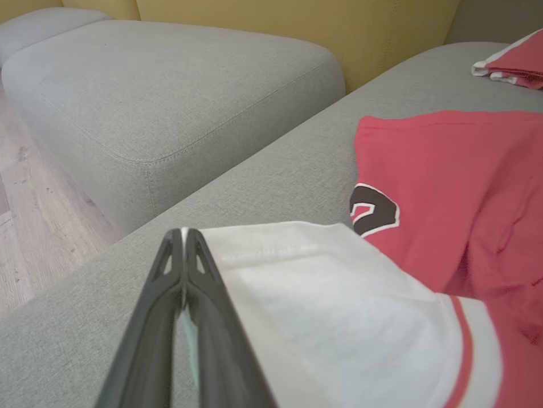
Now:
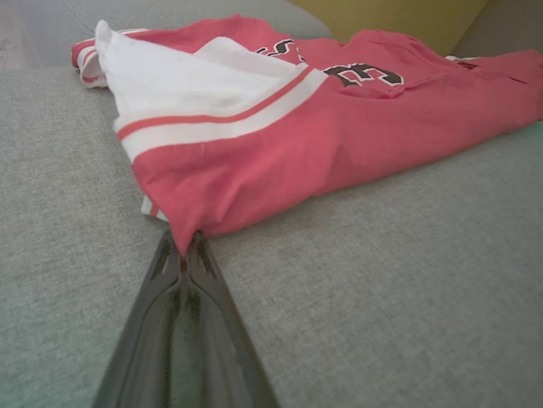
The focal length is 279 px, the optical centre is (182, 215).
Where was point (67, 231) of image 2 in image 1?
out of view
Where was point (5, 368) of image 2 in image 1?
out of view
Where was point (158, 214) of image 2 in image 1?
out of view
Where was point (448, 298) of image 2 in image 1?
out of view
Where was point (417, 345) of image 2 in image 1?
out of view
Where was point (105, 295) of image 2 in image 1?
out of view
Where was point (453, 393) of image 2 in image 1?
out of view
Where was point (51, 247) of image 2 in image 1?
out of view
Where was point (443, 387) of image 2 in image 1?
out of view
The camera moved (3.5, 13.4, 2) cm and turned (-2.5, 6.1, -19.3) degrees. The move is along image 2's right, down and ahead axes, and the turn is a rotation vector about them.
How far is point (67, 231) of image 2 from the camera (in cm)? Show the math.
Match in image 1: out of view, so can't triangulate
Depth ~ 10.1 cm
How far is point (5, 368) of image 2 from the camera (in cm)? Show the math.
Match in image 1: out of view, so can't triangulate
Depth ~ 7.1 cm
